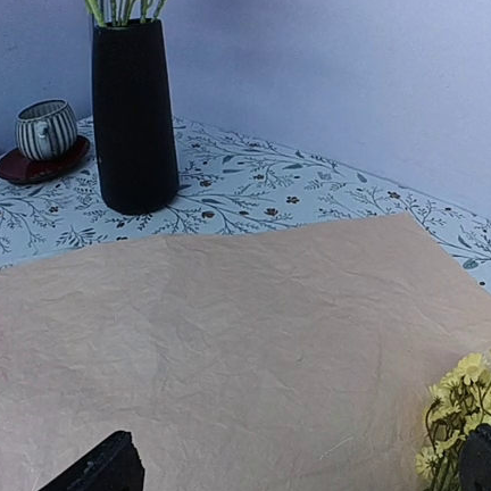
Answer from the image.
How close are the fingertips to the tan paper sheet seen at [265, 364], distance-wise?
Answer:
19.5 cm
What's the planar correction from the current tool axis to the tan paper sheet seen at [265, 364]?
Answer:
2.4 cm left / 10.8 cm down
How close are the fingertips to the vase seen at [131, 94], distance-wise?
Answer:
36.3 cm
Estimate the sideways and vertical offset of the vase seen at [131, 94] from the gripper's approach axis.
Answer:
16.3 cm left / 8.9 cm up
